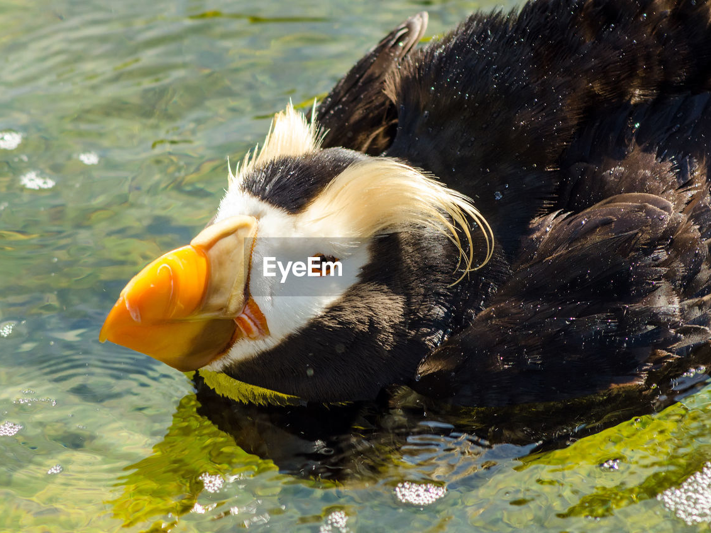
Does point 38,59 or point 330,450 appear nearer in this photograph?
point 330,450

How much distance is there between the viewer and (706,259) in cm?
382

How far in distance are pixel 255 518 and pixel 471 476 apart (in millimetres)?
843

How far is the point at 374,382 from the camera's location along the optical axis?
373 centimetres

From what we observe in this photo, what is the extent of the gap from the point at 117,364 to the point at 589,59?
2501 millimetres

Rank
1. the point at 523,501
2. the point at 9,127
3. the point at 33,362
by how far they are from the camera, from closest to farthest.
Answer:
the point at 523,501 < the point at 33,362 < the point at 9,127

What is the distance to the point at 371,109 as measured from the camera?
442 centimetres

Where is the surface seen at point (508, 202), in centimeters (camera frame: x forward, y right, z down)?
(375, 62, -26)

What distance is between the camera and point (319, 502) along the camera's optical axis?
353 centimetres

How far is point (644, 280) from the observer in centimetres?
363

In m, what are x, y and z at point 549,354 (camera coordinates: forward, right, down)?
(3.59, 0.76, 0.34)

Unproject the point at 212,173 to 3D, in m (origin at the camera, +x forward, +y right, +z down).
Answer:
(5.39, -0.83, -0.54)

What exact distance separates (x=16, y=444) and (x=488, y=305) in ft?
6.62

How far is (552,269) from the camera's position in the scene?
3625 mm

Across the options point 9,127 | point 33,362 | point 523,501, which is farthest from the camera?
point 9,127

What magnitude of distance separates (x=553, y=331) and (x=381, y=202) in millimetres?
833

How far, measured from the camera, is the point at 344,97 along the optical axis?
14.8ft

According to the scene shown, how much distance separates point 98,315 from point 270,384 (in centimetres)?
117

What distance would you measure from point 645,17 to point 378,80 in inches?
50.7

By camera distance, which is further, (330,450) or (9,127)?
(9,127)

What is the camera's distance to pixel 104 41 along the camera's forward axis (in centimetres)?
631

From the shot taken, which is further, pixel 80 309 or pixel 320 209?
pixel 80 309

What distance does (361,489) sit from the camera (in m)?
3.58
